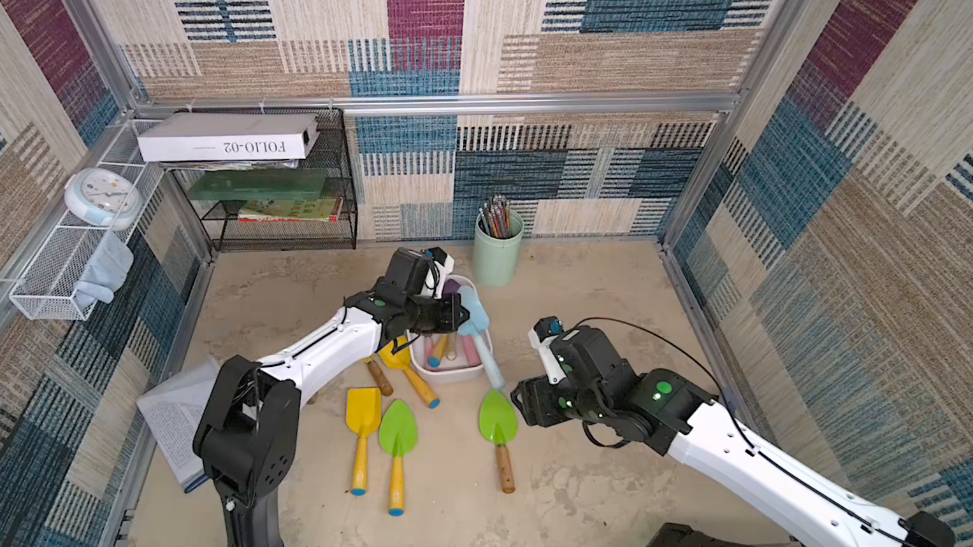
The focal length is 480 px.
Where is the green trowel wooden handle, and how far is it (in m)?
(497, 421), 0.932 m
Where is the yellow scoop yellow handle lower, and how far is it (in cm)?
(363, 405), 93.5 cm
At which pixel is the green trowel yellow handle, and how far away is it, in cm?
(398, 432), 91.8 cm
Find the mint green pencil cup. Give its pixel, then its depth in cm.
(494, 258), 109.0 cm
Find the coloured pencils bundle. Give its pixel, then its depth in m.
(495, 213), 1.047 m
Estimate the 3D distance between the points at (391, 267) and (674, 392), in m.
0.404
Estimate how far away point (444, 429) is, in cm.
92.5
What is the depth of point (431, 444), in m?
0.913
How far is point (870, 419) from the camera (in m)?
0.720
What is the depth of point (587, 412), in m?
0.614
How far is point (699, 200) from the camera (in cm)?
114.1
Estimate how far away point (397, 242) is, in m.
1.264
